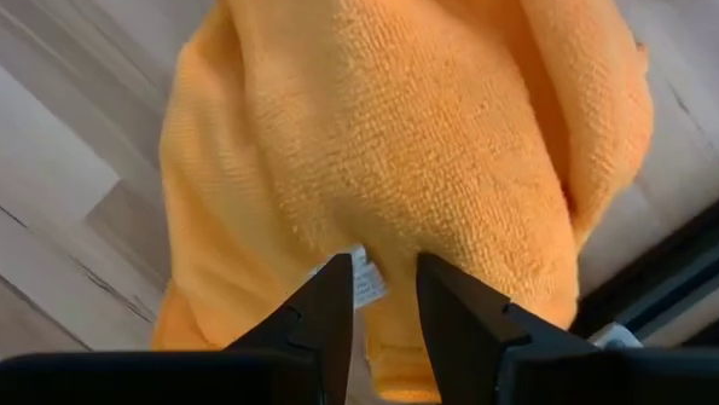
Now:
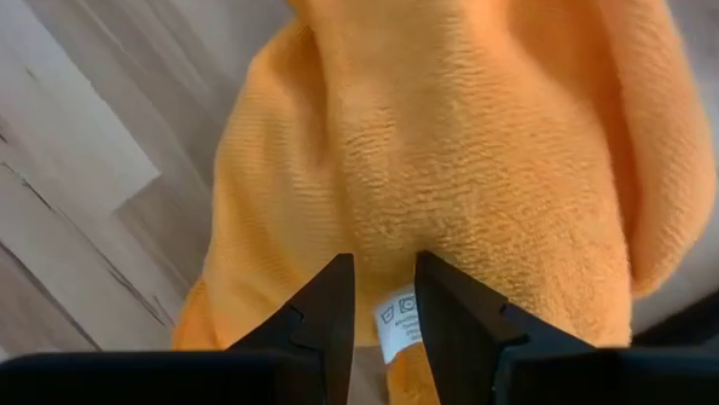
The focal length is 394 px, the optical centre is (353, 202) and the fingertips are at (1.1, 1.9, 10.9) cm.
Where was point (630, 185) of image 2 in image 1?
[555, 119]
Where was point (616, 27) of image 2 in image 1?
out of view
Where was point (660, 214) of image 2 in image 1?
[586, 144]
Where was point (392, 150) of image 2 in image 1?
[301, 117]
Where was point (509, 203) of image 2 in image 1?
[419, 152]
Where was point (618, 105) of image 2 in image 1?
[531, 41]
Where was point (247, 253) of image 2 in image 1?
[202, 241]
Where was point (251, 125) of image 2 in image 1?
[185, 115]
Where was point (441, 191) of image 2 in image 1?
[349, 149]
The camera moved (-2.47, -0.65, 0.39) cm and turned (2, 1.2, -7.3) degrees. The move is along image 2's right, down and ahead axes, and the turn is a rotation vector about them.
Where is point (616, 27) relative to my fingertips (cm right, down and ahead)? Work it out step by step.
In image 1: out of view, so can't triangulate
Depth ≈ 10.8 cm
Right of the camera = (x - centre x) × depth / focal length = (616 - 353) × 10.8 / 394 = 7.2 cm
Down from the camera = (y - centre y) × depth / focal length = (27 - 202) × 10.8 / 394 = -4.8 cm
Offset = (right, down, depth) - fingertips = (7.2, -4.8, 10.8) - (1.1, 1.9, 10.9) = (6.1, -6.7, -0.1) cm
Is that point where the fingertips would close? no
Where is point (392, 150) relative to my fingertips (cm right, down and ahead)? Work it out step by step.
In image 1: (301, 117)
Lens distortion: small
Without the rotation = (301, 117) rotated by (-2, -1.2, 7.3) degrees = (303, 125)
Shift in x = 303 - 392 = -89 px
Pixels from centre = 303 - 353 = -50 px
Depth = (focal length × move right - pixels from centre × move ahead) / shift = (394 × (-2.47) - (-50) × 0.39) / (-89) = (-973.18 - (-19.5)) / (-89) = -953.68 / (-89) = 10.7 cm
Right of the camera = (x - centre x) × depth / focal length = (392 - 353) × 10.7 / 394 = 1.1 cm
Down from the camera = (y - centre y) × depth / focal length = (150 - 202) × 10.7 / 394 = -1.4 cm
Offset = (right, down, depth) - fingertips = (1.1, -1.4, 10.7) - (1.1, 1.9, 10.9) = (0.0, -3.3, -0.2) cm
Is that point where the fingertips would close? no
